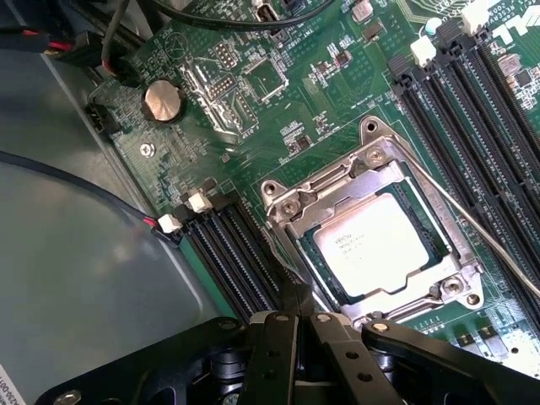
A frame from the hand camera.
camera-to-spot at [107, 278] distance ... 13.8cm
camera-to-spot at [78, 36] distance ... 14.0cm
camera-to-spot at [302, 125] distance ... 15.9cm
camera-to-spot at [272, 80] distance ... 15.8cm
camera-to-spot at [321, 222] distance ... 15.9cm
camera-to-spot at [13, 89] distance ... 14.6cm
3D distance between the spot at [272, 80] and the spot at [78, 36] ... 8.6cm
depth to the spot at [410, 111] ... 14.4cm
